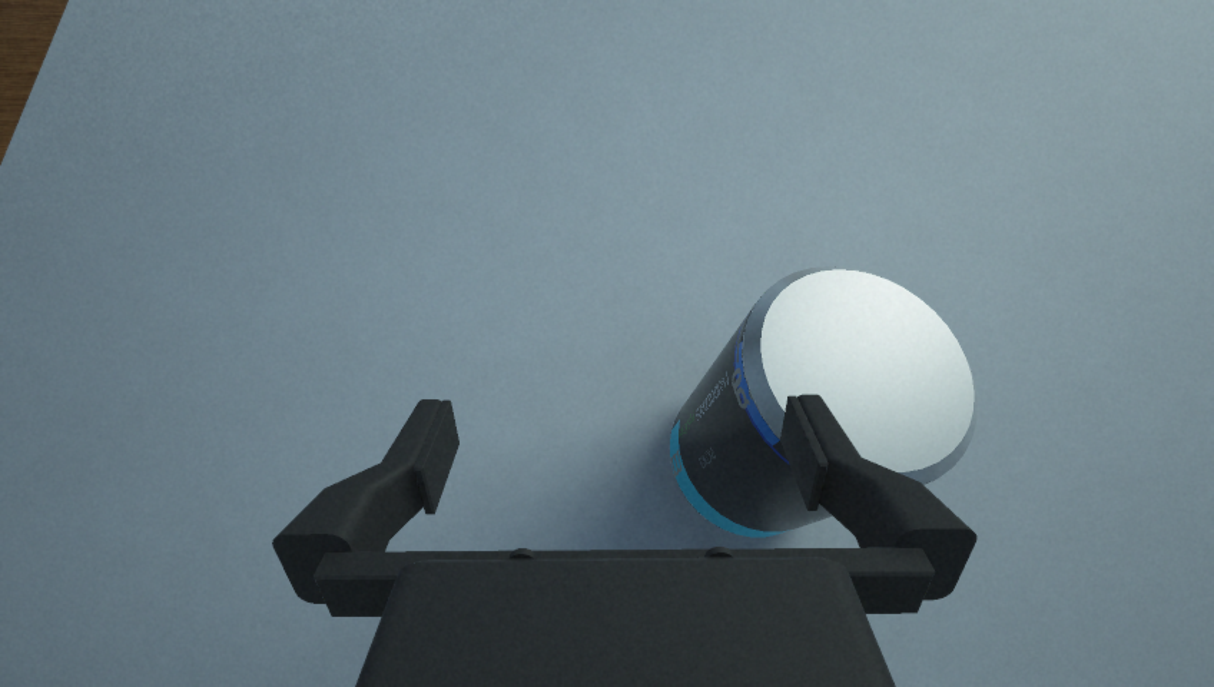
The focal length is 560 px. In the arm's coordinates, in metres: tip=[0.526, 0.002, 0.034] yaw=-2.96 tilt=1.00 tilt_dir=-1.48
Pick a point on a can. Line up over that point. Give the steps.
Can: pixel (836, 357)
Going straight down, the gripper lands at: (583, 501)
Error right in the image ≈ 0.066 m
Error up in the image ≈ 0.023 m
Image right, in the arm's axes = (cos(yaw), sin(yaw)) = (cos(-2.96), sin(-2.96)) = (-0.984, -0.181)
Image up, in the arm's axes = (-sin(yaw), cos(yaw)) = (0.181, -0.984)
Move = error right × image right + error up × image up = 0.066 × (-0.984, -0.181) + 0.023 × (0.181, -0.984) = (-0.061, -0.035) m
Target = tip + move = (0.526, 0.002) + (-0.061, -0.035) = (0.465, -0.033) m
Length of the move = √((-0.061)² + (-0.035)²) = 0.070 m
Lined up before the move (within 0.02 m)? 0.070 ≥ 0.02, so no
